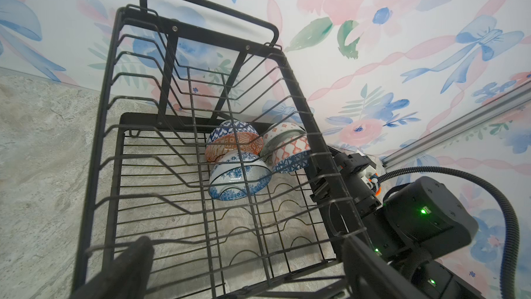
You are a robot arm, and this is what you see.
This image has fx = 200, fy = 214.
1. Are my finger tips less than 0.51m off from the blue floral bowl seen at x=228, y=193? Write 1 for yes and 0 for no.
1
2. After going 0.3m forward, am I still short of the dish rack seen at x=234, y=249? Write 1 for yes and 0 for no.
0
3. How do I reposition the tool tip sideways and up or down so it's aimed at the dish rack seen at x=234, y=249? A rough figure will do.
0.02m left, 0.23m down
